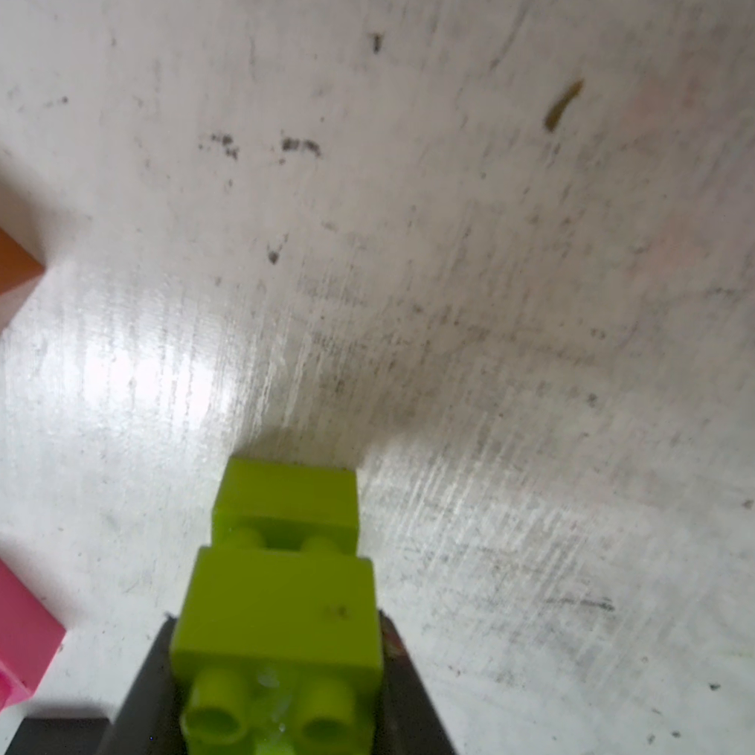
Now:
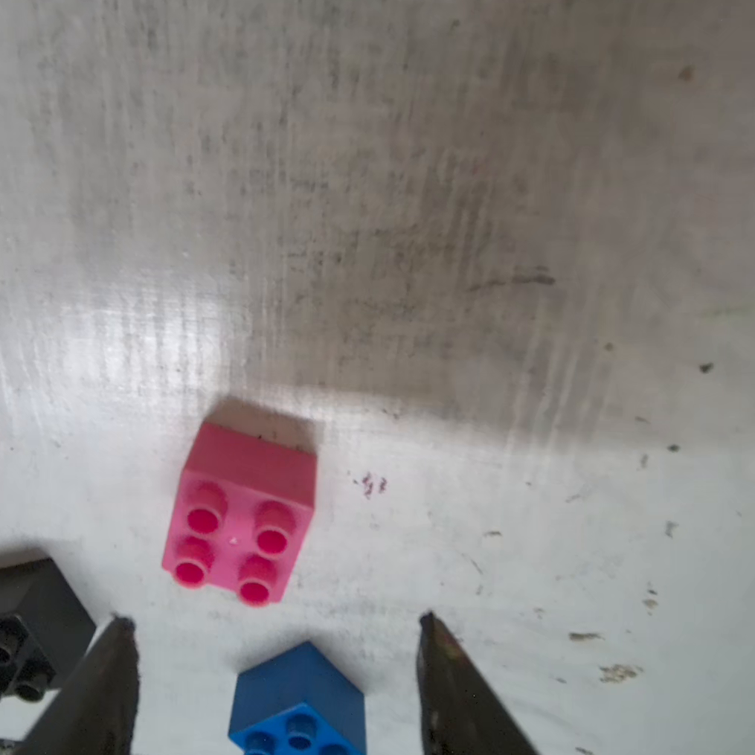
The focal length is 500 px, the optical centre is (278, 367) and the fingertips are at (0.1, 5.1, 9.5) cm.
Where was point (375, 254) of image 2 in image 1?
[477, 562]
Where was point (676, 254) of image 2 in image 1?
[711, 611]
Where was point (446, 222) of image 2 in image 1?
[541, 554]
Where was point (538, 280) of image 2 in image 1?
[602, 605]
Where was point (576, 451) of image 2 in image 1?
[598, 723]
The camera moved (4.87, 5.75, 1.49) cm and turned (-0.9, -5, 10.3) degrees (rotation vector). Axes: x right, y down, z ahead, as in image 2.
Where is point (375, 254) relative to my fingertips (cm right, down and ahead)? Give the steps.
Same point in image 1: (477, 562)
Lens distortion: small, but non-square pixels can throw off triangulation
Estimated depth ≈ 11.0 cm
Right of the camera ≈ 2.1 cm
Down from the camera ≈ -2.3 cm
From the fingertips = (right, down, depth) − fingertips = (2.1, -2.3, 11.0) − (0.1, 5.1, 9.5) = (2.0, -7.4, 1.5) cm
Between the fingers? no
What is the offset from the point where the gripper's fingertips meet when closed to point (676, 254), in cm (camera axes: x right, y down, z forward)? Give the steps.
Same point in image 1: (711, 611)
Lens distortion: small, but non-square pixels can throw off triangulation
Estimated depth ≈ 10.6 cm
Right of the camera ≈ 8.4 cm
Down from the camera ≈ -2.2 cm
From the fingertips = (right, down, depth) − fingertips = (8.4, -2.2, 10.6) − (0.1, 5.1, 9.5) = (8.3, -7.3, 1.1) cm
Between the fingers? no
